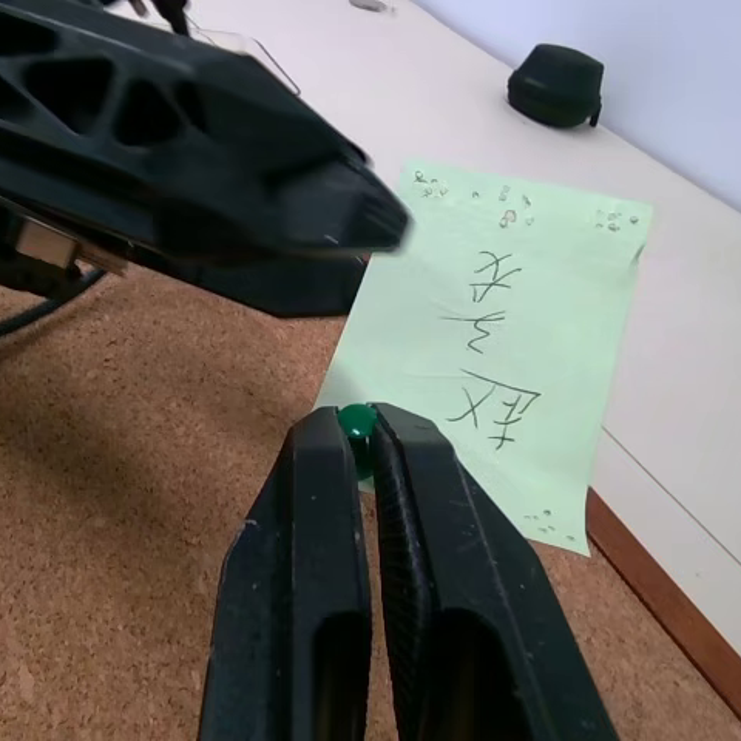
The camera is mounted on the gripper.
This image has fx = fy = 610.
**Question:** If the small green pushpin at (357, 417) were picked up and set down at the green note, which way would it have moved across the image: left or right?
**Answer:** right

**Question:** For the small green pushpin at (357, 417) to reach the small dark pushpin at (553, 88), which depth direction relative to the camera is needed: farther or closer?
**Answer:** farther

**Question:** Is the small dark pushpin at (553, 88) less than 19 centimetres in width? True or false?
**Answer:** true

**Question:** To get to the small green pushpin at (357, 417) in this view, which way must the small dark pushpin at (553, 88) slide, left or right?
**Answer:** left

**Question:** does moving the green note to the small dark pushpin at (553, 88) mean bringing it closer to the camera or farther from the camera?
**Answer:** farther

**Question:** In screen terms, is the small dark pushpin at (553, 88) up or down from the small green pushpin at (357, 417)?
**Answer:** up

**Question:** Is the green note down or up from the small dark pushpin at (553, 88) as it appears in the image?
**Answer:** down

